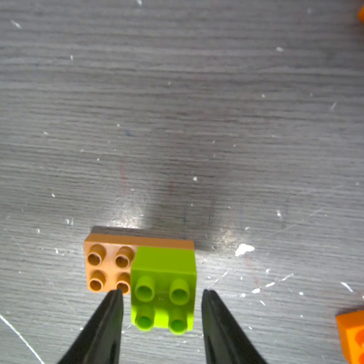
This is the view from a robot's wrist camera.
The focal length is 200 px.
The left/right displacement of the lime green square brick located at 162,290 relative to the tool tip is 0.003 meters left.
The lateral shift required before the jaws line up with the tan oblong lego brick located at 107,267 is 0.036 meters left.
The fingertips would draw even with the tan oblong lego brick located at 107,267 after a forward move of 0.021 meters.
